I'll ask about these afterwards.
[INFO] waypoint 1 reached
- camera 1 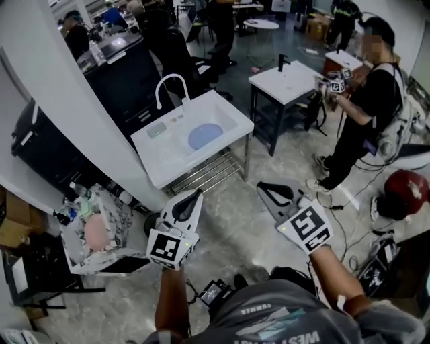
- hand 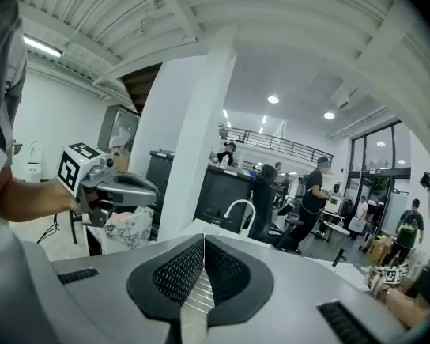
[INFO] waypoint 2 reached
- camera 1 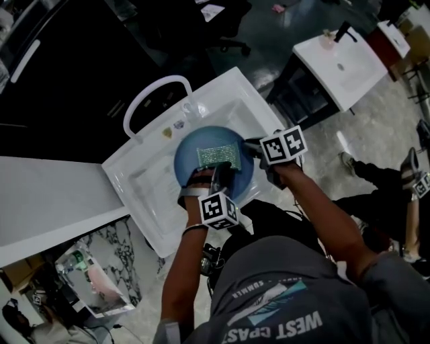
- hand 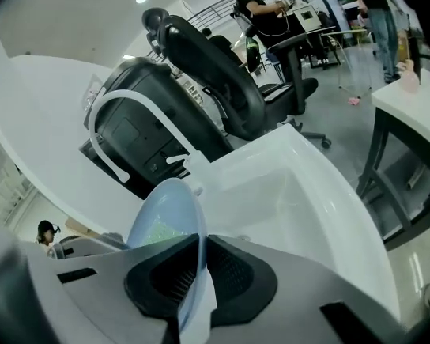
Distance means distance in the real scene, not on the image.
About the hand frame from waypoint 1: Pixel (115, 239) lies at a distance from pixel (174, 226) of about 0.45 meters.
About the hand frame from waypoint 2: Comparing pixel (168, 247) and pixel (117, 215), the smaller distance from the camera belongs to pixel (168, 247).
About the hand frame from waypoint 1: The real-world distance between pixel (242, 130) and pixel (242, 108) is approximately 1.12 meters.
